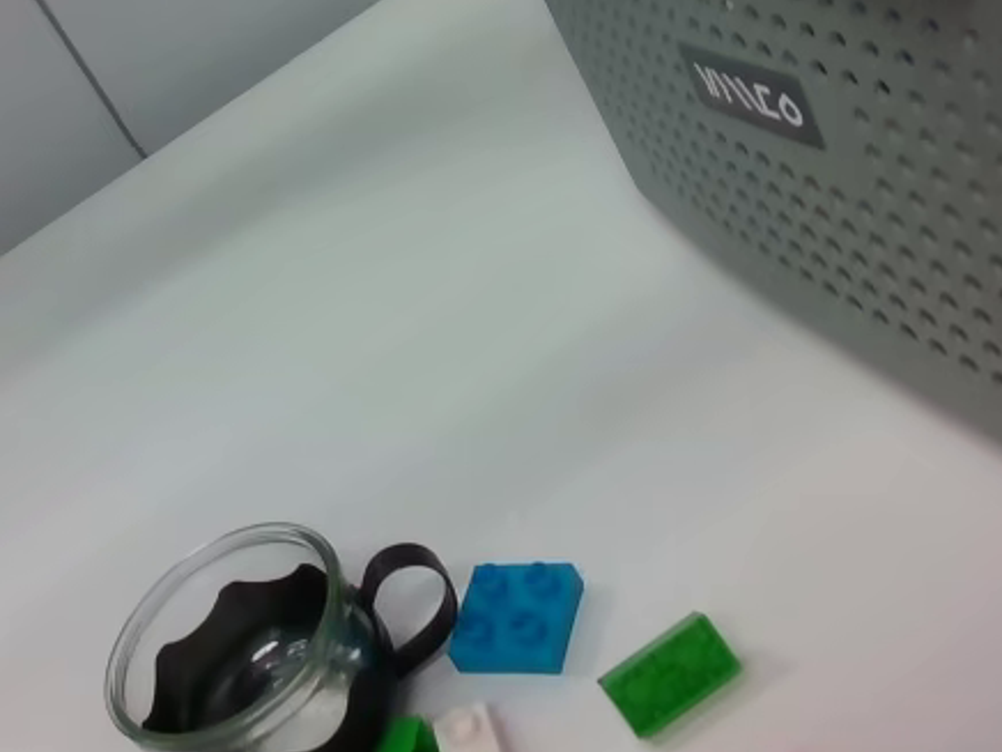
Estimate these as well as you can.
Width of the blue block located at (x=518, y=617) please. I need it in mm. Approximately 33 mm
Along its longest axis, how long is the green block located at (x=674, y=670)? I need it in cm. Approximately 3.2 cm
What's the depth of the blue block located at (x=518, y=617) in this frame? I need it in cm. Approximately 38.6 cm
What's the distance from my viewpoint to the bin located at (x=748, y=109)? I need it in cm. Approximately 36.5 cm
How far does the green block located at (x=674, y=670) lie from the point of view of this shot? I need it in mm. Approximately 349 mm
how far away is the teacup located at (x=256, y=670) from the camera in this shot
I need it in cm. Approximately 41.3 cm
